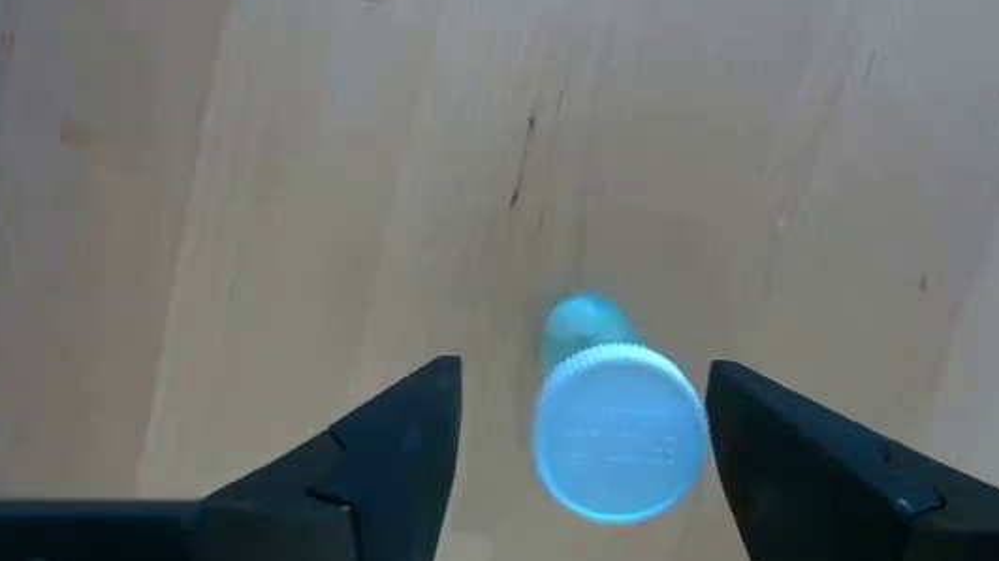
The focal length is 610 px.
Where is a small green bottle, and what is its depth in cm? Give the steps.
Position in the image: (612, 418)
Edge pixels: (535, 408), (702, 408)
Size in the image = 702 − 535 = 167 px
Physical size ≈ 2.4 cm
Depth = focal length × physical size ÷ size in the image = 610 × 2.4 ÷ 167 = 8.8 cm
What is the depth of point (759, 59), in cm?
13.6
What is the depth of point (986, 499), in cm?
6.0
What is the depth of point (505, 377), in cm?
14.9
